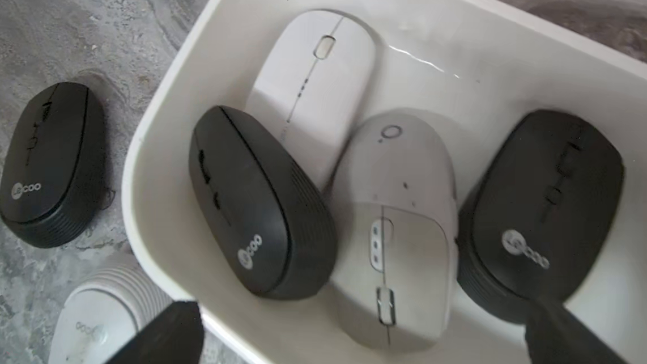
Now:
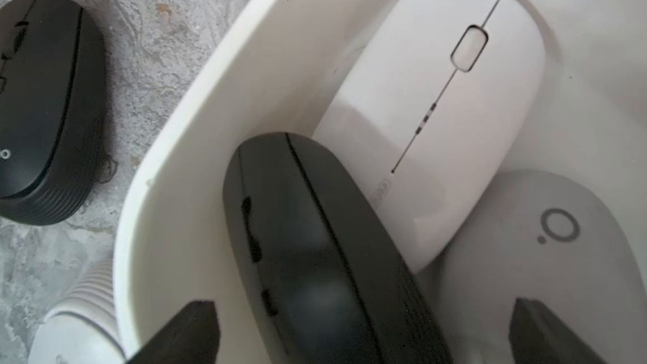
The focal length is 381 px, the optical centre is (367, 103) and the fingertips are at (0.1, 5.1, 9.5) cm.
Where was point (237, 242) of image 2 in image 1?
[197, 180]
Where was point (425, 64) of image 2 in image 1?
[299, 60]
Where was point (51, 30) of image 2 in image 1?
[68, 103]
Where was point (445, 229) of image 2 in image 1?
[331, 156]
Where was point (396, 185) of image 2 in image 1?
[291, 129]
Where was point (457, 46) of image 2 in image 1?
[317, 47]
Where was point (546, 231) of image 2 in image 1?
[383, 136]
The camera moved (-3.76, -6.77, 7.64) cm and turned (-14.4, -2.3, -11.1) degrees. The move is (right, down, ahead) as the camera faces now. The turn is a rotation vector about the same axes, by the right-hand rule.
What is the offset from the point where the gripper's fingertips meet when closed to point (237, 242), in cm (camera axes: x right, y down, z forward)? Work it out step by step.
Same point in image 1: (197, 180)
Lens distortion: small
Corrected for the turn = (197, 180) rotated by (14.4, 2.3, 11.1) degrees = (214, 52)
Shift in y = 52 − 242 = -190 px
Pixels from centre = 52 − 103 = -51 px
Depth = (focal length × move down − pixels from centre × move ahead) ÷ shift = (381 × (-6.77) − (-51) × 7.64) ÷ (-190) = (-2579.37 − (-389.64)) ÷ (-190) = -2189.73 ÷ (-190) = 11.5 cm
Right of the camera ≈ -3.9 cm
Down from the camera ≈ 3.9 cm
Offset = (right, down, depth) − fingertips = (-3.9, 3.9, 11.5) − (0.1, 5.1, 9.5) = (-4.0, -1.2, 2.0) cm
Would the fingertips close on that exact spot? no
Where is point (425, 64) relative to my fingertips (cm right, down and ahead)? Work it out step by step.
Same point in image 1: (299, 60)
Lens distortion: small
Corrected for the turn = (299, 60) rotated by (14.4, 2.3, 11.1) degrees = (330, -53)
Shift in y = -53 − 64 = -117 px
Pixels from centre = -53 − 103 = -156 px
Depth = (focal length × move down − pixels from centre × move ahead) ÷ shift = (381 × (-6.77) − (-156) × 7.64) ÷ (-117) = (-2579.37 − (-1191.84)) ÷ (-117) = -1387.53 ÷ (-117) = 11.9 cm
Right of the camera = (x − centre x) × depth ÷ focal length = (425 − 367) × 11.9 ÷ 381 = 1.8 cm
Down from the camera = (y − centre y) × depth ÷ focal length = (64 − 103) × 11.9 ÷ 381 = -1.2 cm
Offset = (right, down, depth) − fingertips = (1.8, -1.2, 11.9) − (0.1, 5.1, 9.5) = (1.7, -6.3, 2.4) cm
Would the fingertips close on that exact spot? no
